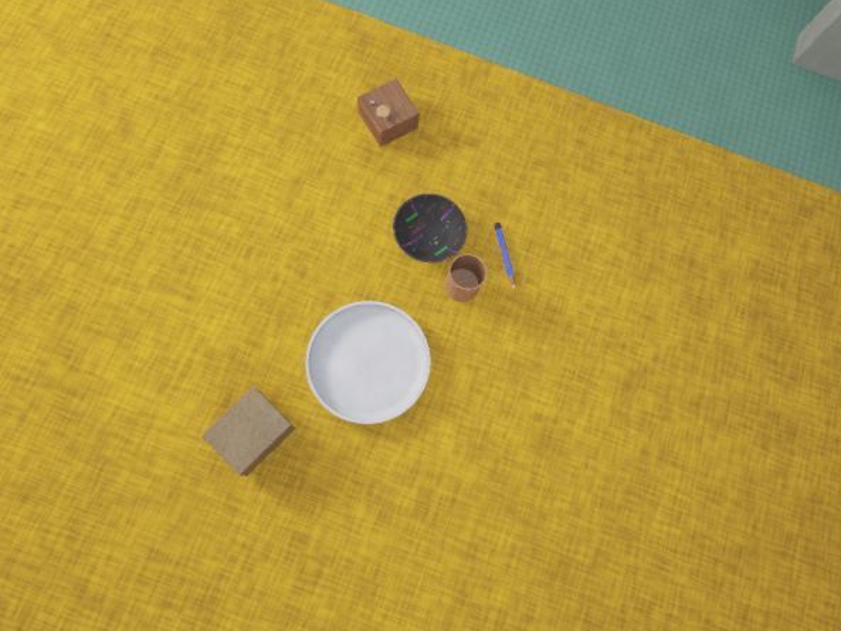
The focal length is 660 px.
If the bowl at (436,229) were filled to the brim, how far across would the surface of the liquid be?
around 4 inches
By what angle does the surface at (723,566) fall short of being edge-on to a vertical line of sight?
around 90 degrees
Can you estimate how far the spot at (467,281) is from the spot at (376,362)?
around 7 inches
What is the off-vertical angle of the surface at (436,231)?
around 90 degrees
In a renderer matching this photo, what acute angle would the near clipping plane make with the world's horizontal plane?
around 15 degrees
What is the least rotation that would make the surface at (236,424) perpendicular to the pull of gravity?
around 0 degrees
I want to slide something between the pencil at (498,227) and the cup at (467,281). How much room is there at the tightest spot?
around 2 inches
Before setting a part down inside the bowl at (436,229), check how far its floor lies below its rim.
around 1 inch
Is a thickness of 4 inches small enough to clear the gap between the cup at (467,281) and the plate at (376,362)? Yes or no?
no
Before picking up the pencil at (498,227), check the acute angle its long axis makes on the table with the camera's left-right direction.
around 78 degrees
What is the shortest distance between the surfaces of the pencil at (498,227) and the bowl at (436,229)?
around 2 inches
